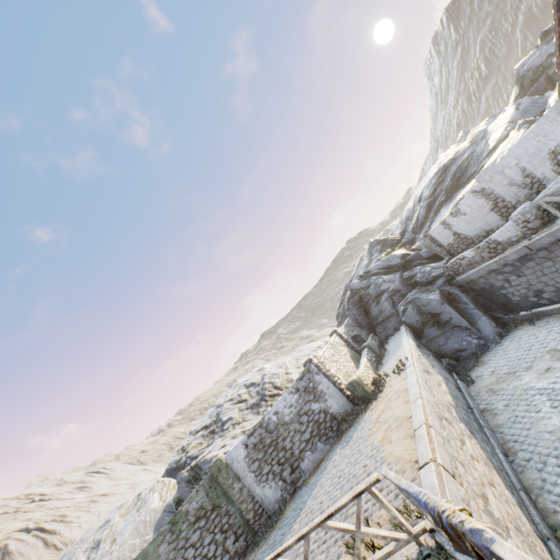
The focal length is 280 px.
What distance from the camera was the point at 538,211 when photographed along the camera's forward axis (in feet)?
35.5

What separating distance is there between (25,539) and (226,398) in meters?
30.3

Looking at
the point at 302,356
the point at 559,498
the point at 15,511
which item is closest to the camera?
the point at 559,498

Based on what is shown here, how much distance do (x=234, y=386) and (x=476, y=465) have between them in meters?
21.8

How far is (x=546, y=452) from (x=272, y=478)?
9.33 m

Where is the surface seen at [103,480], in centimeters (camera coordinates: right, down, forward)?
(-3802, 4330, 6038)

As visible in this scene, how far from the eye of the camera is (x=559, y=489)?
273 inches

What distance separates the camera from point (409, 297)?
18.0 m

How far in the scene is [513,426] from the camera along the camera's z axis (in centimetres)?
962

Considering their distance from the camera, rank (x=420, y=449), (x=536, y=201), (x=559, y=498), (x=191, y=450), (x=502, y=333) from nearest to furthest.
(x=420, y=449)
(x=559, y=498)
(x=536, y=201)
(x=502, y=333)
(x=191, y=450)

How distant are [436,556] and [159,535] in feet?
37.2

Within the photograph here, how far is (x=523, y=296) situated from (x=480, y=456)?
936 cm

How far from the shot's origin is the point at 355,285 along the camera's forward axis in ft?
74.5

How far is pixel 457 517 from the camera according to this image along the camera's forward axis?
2.78 m

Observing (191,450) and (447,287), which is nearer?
(447,287)

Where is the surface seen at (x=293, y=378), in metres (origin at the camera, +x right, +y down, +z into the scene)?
(0.99, 7.20, 20.48)

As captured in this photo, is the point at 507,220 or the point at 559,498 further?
the point at 507,220

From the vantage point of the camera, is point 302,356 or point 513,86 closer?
point 302,356

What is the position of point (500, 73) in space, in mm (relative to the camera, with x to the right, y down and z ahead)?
(59673, -55655, 75625)

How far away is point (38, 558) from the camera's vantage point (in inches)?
1133

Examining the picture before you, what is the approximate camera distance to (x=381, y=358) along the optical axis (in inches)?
672

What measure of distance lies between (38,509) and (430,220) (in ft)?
205

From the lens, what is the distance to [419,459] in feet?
19.8
